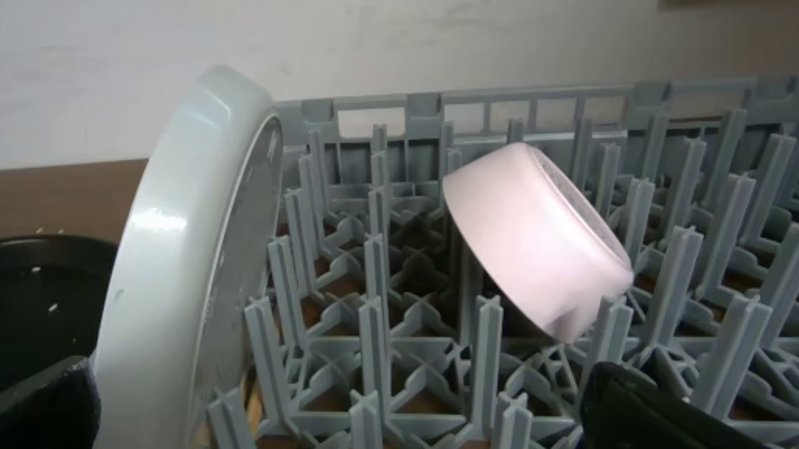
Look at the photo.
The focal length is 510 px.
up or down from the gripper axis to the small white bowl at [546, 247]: down
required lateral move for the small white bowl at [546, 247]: right
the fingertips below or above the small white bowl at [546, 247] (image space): below
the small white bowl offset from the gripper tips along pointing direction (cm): 15.1
